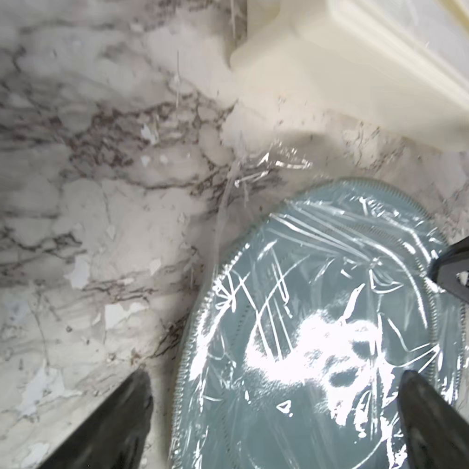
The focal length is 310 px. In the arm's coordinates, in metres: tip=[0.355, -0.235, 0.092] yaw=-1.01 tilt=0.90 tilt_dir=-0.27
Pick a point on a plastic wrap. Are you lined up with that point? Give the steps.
Plastic wrap: pixel (319, 312)
Where the gripper would land if lowered straight down: (160, 328)
Gap right in the image ≈ 0.091 m
Gap up in the image ≈ -0.002 m
Image right, in the arm's axes = (cos(yaw), sin(yaw)) = (cos(-1.01), sin(-1.01)) = (0.532, -0.847)
Image up, in the arm's axes = (-sin(yaw), cos(yaw)) = (0.847, 0.532)
Move = gap right × image right + gap up × image up = 0.091 × (0.532, -0.847) + (-0.002) × (0.847, 0.532) = (0.047, -0.078) m
Goal = tip + move = (0.355, -0.235) + (0.047, -0.078) = (0.402, -0.313) m
Length of the move = √(0.047² + (-0.078)²) = 0.091 m
Lined up (within 0.02 m)? 0.091 ≥ 0.02, so no
